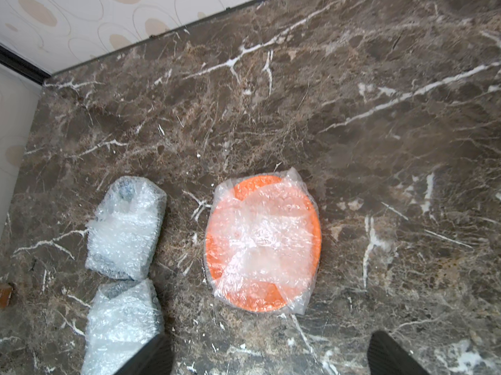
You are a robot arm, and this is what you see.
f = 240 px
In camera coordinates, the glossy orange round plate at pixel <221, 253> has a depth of 283 millimetres.
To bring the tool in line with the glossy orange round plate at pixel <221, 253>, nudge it left.
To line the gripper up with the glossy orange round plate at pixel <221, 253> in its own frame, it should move 58 millimetres to the left and 81 millimetres down.
